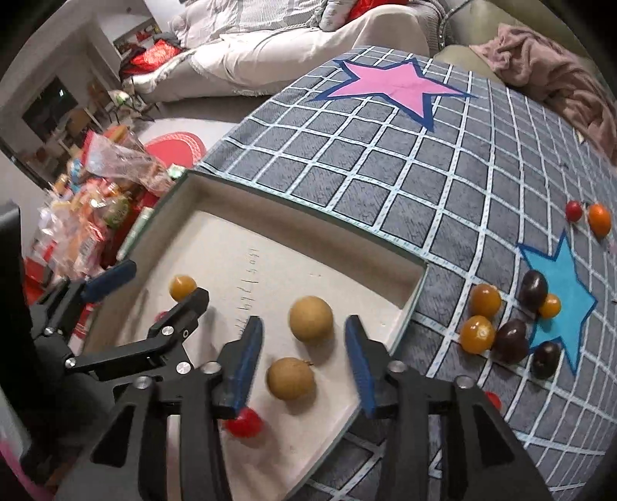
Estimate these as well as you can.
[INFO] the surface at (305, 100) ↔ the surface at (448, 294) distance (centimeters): 27
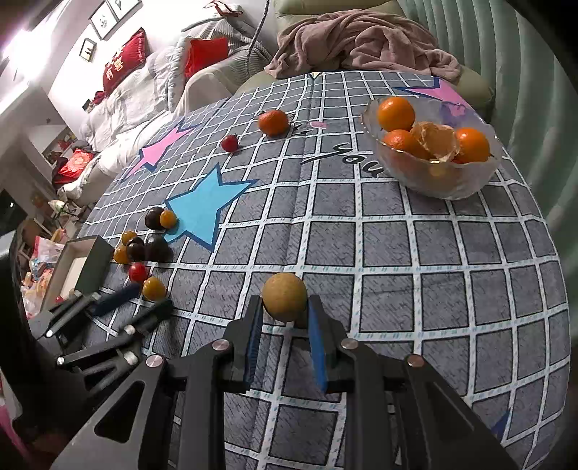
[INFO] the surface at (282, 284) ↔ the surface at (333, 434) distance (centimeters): 9
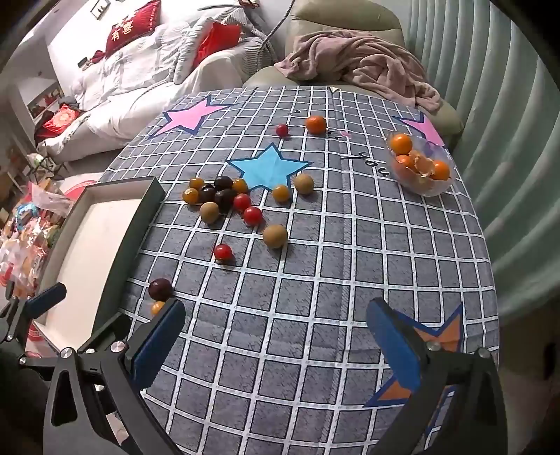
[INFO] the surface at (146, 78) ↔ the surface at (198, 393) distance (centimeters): 200
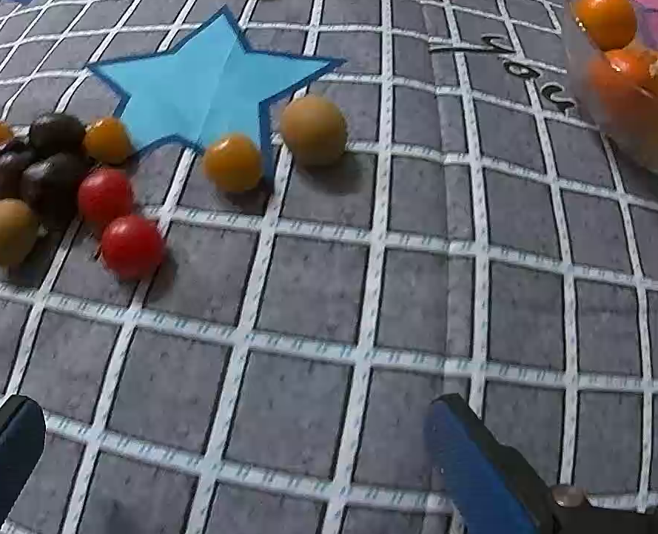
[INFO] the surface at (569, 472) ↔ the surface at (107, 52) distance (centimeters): 29
